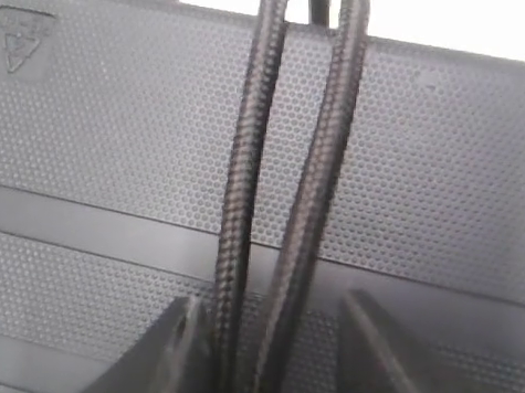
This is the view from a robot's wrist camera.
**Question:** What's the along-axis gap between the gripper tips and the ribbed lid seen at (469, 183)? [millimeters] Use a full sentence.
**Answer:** Projected onto the approach axis, the distance from the fingertips to the ribbed lid seen at (469, 183) comes to 28 mm.

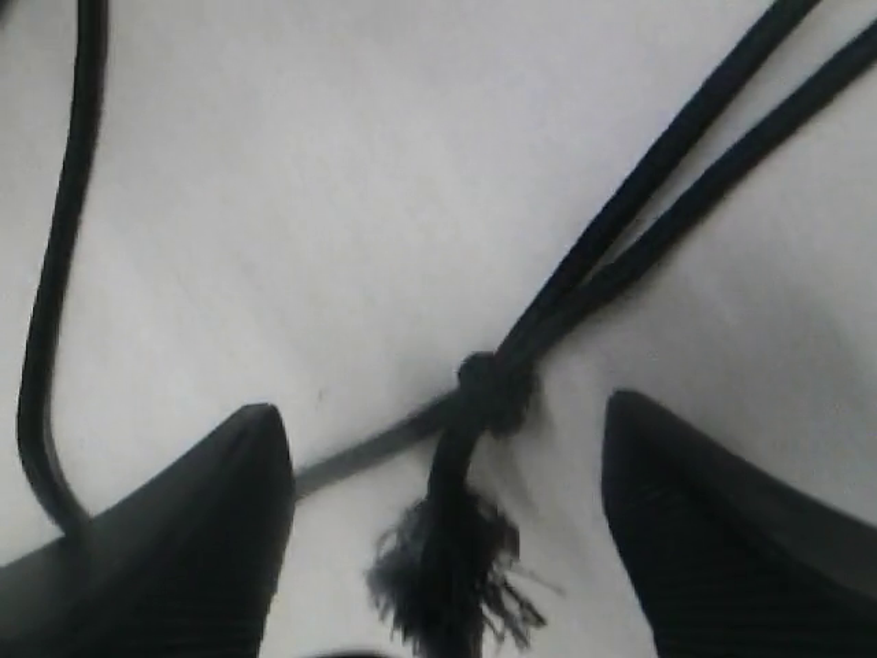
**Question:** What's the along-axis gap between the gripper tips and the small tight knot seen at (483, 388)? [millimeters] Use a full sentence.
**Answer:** Projected onto the approach axis, the distance from the fingertips to the small tight knot seen at (483, 388) comes to 43 mm.

